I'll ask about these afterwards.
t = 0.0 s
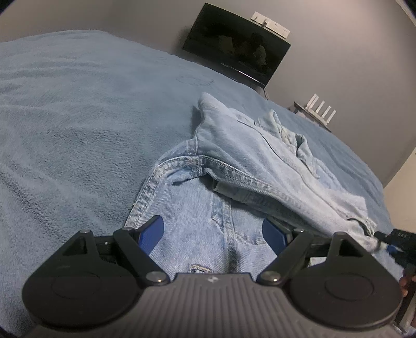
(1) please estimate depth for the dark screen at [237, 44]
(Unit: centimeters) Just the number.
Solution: 137.0
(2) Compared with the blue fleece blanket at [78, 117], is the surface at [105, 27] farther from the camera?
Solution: Yes
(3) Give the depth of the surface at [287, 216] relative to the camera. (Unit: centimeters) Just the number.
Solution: 23.8
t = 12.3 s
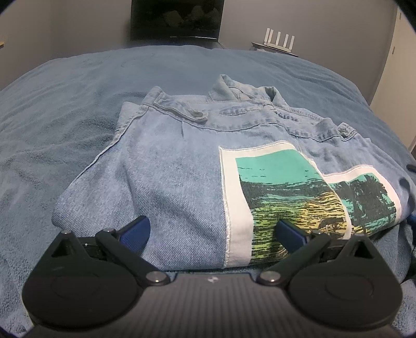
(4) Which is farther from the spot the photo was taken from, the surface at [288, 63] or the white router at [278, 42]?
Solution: white router at [278, 42]
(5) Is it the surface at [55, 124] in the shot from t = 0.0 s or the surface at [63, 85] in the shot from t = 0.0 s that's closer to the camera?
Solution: surface at [55, 124] in the shot from t = 0.0 s
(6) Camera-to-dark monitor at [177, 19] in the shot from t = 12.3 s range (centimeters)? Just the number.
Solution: 125.9
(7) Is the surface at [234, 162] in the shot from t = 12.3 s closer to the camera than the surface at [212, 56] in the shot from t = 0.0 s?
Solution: Yes
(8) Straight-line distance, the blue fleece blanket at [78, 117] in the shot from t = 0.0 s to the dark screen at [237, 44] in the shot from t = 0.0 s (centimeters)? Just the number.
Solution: 160.6
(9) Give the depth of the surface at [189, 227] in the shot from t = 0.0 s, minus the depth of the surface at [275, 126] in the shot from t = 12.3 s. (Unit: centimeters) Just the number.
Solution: -12.1
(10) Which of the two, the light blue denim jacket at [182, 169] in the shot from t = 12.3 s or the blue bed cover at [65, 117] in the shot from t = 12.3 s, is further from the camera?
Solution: blue bed cover
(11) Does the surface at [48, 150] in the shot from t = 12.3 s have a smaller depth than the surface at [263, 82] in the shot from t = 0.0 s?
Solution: Yes
